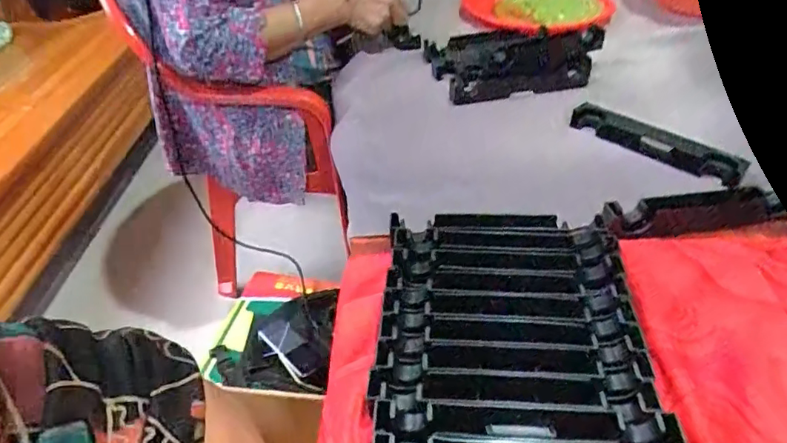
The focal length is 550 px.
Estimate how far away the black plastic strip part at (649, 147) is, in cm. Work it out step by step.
Endpoints: (572, 113), (743, 175)
Actual span ≈ 20.9 cm
Span in the image = √((743 − 572)² + (175 − 113)²) = 182 px
Distance from the camera = focal length × actual span ÷ span in the image = 550 × 20.9 ÷ 182 = 63.2 cm
